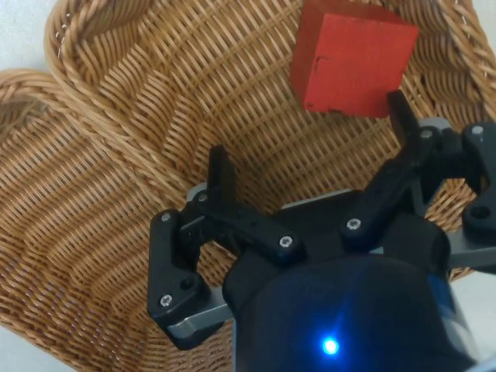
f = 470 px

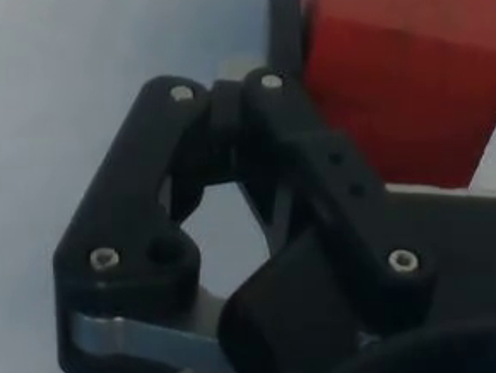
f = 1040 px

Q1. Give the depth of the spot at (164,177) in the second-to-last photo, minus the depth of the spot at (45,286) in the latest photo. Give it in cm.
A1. -13.6 cm

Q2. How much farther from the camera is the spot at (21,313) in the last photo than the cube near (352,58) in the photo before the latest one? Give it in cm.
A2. 19.4 cm

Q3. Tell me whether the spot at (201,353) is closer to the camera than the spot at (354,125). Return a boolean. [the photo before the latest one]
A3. false

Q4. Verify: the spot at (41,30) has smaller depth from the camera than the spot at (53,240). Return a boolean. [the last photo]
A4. true

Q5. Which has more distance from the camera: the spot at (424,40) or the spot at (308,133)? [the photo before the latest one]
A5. the spot at (308,133)

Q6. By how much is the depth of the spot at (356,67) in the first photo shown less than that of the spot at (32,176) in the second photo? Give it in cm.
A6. 13.9 cm

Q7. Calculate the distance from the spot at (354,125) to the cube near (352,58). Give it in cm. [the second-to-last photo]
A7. roughly 8.9 cm

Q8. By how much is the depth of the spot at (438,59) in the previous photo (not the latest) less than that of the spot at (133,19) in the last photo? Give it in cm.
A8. 5.9 cm

